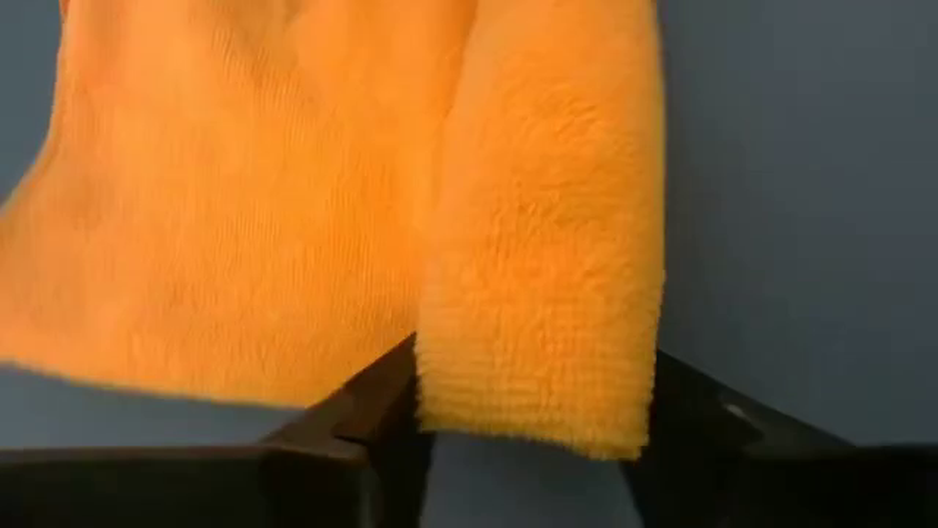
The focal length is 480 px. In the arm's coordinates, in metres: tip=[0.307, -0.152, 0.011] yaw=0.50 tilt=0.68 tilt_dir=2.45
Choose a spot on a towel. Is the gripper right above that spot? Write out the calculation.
Towel: at (543, 294)
Going straight down, the gripper lands at: (516, 351)
Error right in the picture ≈ 0.012 m
Error up in the picture ≈ 0.005 m
Picture right, in the arm's axes = (cos(yaw), sin(yaw)) = (cos(0.50), sin(0.50)) = (0.878, 0.479)
Picture up, in the arm's axes = (-sin(yaw), cos(yaw)) = (-0.479, 0.878)
Move = error right × picture right + error up × picture up = 0.012 × (0.878, 0.479) + 0.005 × (-0.479, 0.878) = (0.008, 0.010) m
Goal = tip + move = (0.307, -0.152) + (0.008, 0.010) = (0.315, -0.142) m
Distance to move = √(0.008² + 0.010²) = 0.013 m
Lined up (within 0.02 m)? 0.013 < 0.02, so yes
